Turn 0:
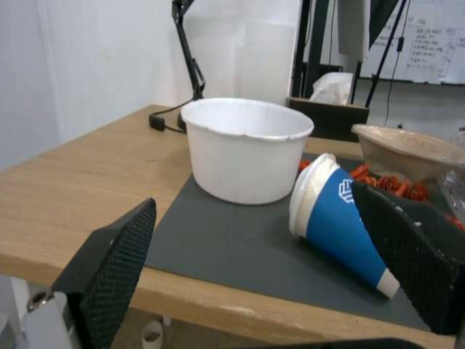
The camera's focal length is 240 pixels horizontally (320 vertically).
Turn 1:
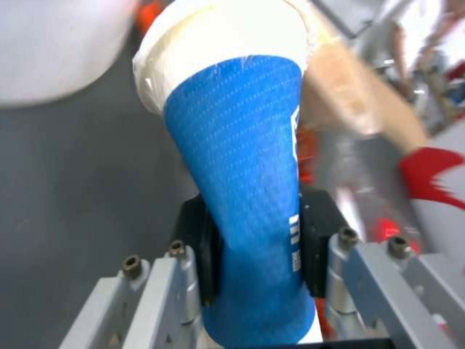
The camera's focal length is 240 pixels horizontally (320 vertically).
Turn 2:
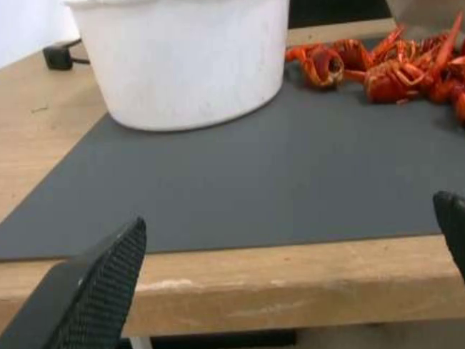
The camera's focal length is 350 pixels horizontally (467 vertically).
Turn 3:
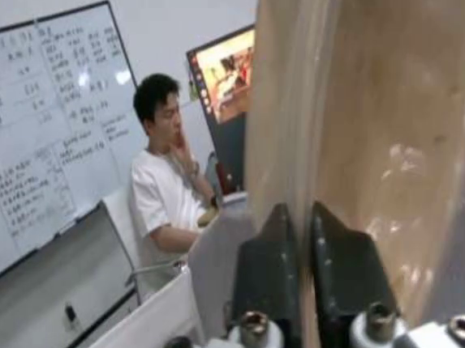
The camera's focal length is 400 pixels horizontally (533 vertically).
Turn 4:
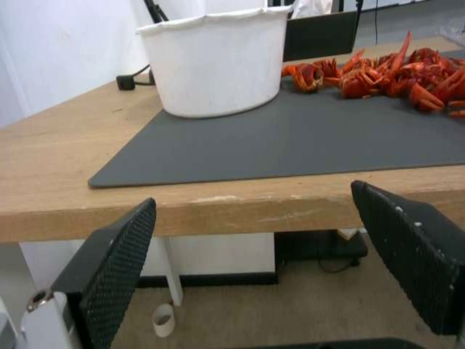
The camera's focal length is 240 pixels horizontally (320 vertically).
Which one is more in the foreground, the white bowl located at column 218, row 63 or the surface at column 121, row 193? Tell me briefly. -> Should be the surface at column 121, row 193.
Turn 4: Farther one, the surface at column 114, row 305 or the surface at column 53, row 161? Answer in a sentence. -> The surface at column 53, row 161 is farther.
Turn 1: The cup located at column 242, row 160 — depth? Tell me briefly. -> About 92 millimetres.
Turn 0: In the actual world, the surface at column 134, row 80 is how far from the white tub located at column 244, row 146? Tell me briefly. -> Close to 697 millimetres.
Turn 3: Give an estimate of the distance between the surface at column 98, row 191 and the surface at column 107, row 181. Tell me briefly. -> Around 79 millimetres, point to point.
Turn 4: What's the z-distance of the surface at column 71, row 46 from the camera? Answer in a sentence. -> I'd say 785 millimetres.
